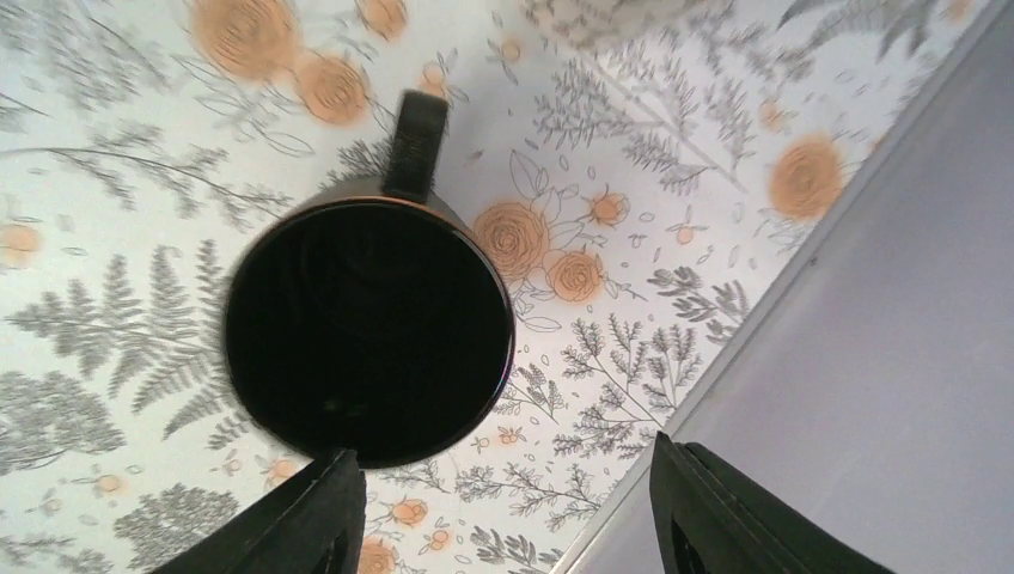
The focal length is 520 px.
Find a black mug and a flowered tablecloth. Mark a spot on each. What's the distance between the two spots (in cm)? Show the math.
Black mug: at (370, 329), depth ~ 23.7 cm
Flowered tablecloth: at (108, 299), depth ~ 22.8 cm
Difference across the image ~ 11.7 cm
Depth difference = 23.7 - 22.8 = 0.9 cm
Distance = sqrt(difference across the image**2 + depth difference**2) = sqrt(11.7**2 + 0.9**2) = 11.7 cm
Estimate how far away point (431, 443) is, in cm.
15.8
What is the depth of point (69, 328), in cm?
22.8
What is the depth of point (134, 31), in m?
0.204
